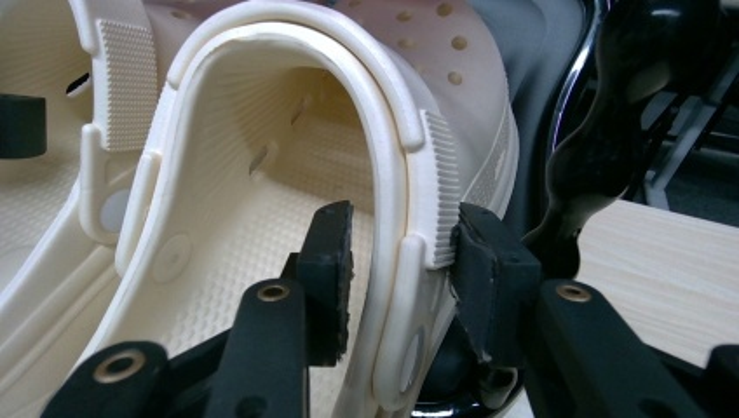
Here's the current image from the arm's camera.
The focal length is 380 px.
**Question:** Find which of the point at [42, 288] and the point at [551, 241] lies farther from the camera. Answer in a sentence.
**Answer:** Between the point at [42, 288] and the point at [551, 241], the one lying at greater depth is the point at [42, 288].

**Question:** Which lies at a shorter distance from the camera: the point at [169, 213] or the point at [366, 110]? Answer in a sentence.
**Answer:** Between the point at [169, 213] and the point at [366, 110], the one that comes first in depth is the point at [366, 110].

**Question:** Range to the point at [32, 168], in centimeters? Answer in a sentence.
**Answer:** The photo places the point at [32, 168] at a depth of 16.9 cm.

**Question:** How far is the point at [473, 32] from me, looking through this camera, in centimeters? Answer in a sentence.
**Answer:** The distance between the lens and the point at [473, 32] is 15.3 cm.

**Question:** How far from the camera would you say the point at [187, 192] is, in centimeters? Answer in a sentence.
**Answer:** Seen from the camera, the point at [187, 192] lies at a depth of 11.4 cm.

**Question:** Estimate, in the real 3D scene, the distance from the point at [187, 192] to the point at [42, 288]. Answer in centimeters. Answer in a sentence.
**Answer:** Measured in 3D, the distance from the point at [187, 192] to the point at [42, 288] is 5.4 cm.

